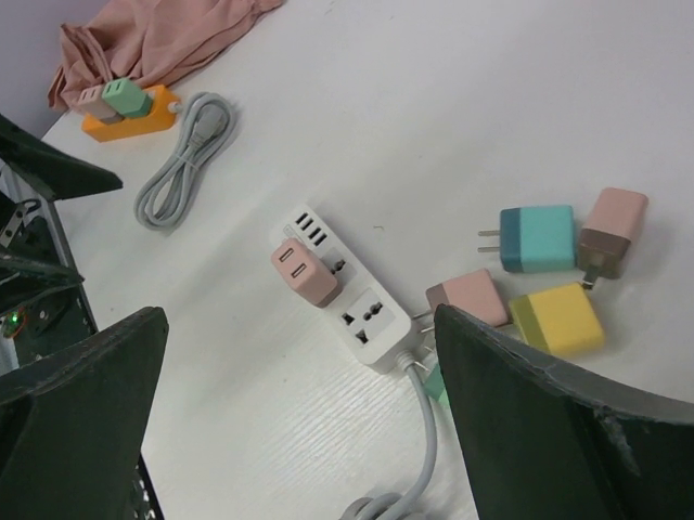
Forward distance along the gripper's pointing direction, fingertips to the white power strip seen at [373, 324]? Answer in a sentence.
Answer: The axial distance from the jaws to the white power strip seen at [373, 324] is 9.9 cm.
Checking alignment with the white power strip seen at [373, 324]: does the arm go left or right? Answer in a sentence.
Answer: The side of the gripper that the white power strip seen at [373, 324] is on is the right.
